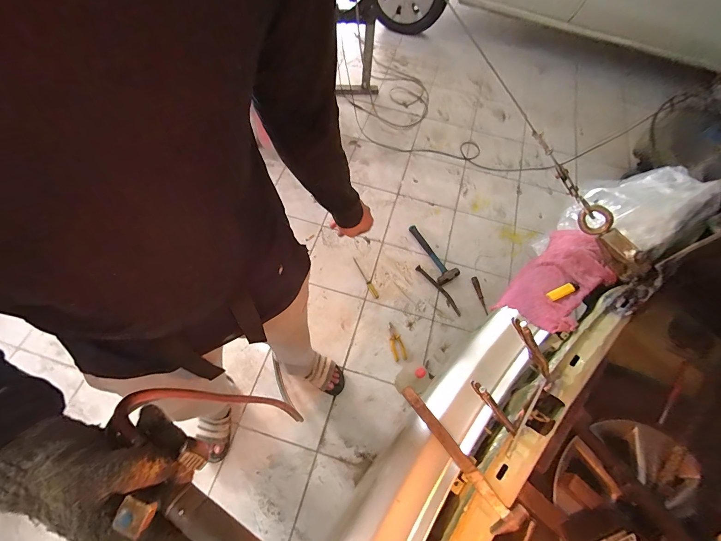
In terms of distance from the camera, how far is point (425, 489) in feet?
2.04

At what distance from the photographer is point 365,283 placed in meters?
1.50

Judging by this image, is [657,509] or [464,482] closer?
[464,482]

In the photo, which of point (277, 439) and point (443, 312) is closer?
point (277, 439)

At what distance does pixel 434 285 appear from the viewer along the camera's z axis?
1529 mm

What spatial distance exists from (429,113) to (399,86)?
0.38 meters

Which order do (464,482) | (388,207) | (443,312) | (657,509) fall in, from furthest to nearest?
(388,207), (443,312), (657,509), (464,482)

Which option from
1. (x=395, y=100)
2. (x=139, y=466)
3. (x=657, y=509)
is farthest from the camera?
(x=395, y=100)

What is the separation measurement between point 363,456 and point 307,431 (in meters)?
0.23

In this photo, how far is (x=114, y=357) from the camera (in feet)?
1.44

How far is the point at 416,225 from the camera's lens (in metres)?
1.65

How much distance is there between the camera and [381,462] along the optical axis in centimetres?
118.8

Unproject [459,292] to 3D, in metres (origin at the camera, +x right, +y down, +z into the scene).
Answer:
(0.458, 0.101, 1.527)

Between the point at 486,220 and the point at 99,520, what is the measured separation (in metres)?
1.77

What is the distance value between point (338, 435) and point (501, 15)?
2.61 meters

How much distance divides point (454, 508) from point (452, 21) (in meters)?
2.78

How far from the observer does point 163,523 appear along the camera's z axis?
0.27 meters

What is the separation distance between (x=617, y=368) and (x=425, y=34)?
240.4 centimetres

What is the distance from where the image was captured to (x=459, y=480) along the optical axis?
23.94 inches

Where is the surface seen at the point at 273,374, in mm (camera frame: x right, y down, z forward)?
(-347, 415, 1320)

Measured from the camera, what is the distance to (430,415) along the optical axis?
2.118 feet

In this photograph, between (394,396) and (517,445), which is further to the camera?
(394,396)

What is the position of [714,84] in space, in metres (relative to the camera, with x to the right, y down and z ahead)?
(1.702, -0.895, 1.592)
